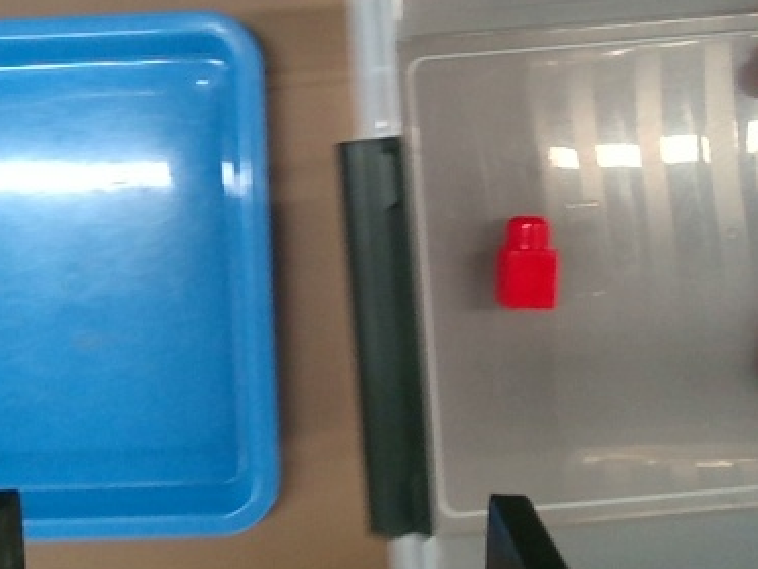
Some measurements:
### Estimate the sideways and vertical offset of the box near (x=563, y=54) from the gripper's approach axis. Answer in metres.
0.179 m to the right; 0.153 m up

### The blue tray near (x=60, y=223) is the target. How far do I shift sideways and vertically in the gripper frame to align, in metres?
0.152 m to the left; 0.042 m up

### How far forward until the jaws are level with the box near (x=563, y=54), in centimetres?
36.5 cm

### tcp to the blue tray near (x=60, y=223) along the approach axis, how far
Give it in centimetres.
36.3 cm

